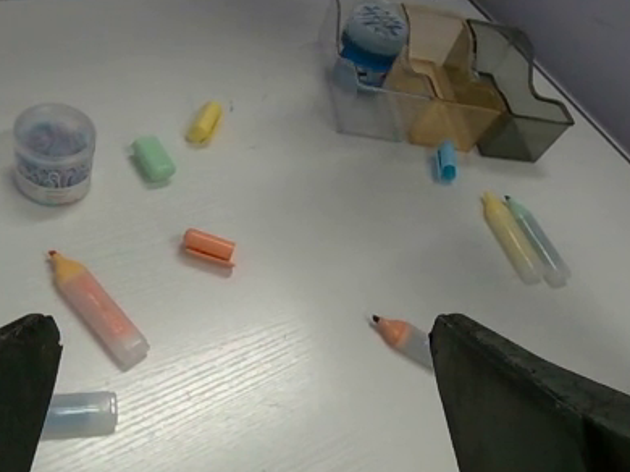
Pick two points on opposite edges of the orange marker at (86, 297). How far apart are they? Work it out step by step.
Physical span ~ 10.3 cm
Endpoints: (49, 252), (139, 360)
Apparent span = sqrt((139 - 49)**2 + (360 - 252)**2) = 141 px
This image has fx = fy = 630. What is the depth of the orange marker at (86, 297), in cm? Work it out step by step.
Distance = focal length * physical span / apparent span = 630 * 10.3 / 141 = 46.0 cm
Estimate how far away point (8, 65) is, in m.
0.556
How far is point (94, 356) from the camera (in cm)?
42.1
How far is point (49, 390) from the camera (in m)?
0.148
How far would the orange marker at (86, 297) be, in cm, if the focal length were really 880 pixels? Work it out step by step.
Distance = focal length * physical span / apparent span = 880 * 10.3 / 141 = 64.3 cm
